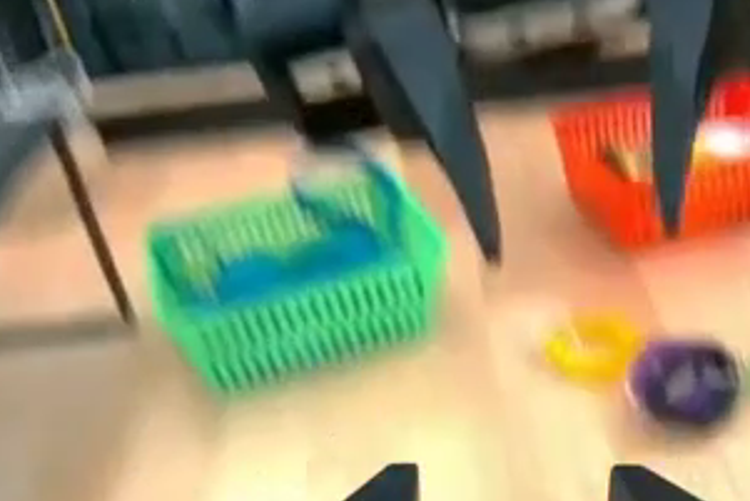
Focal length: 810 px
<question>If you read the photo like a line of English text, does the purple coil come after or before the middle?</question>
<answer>After</answer>
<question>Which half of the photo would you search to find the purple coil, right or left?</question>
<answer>Right</answer>
